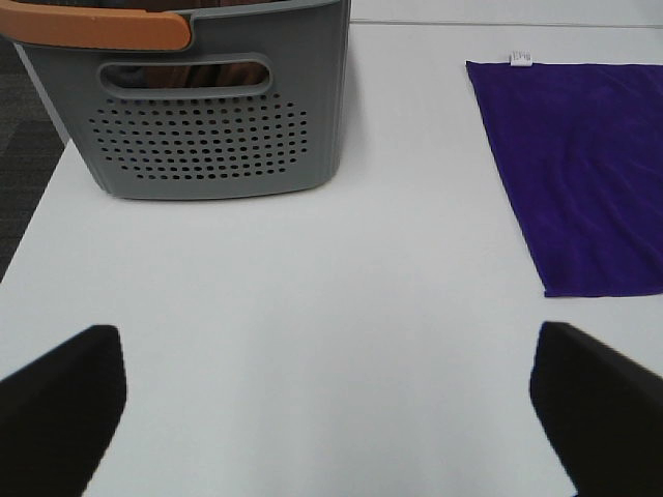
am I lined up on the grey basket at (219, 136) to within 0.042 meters no
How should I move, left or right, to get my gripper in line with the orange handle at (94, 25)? left
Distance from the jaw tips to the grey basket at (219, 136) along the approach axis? About 31 centimeters, forward only.
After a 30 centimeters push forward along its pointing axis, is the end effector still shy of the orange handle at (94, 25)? no
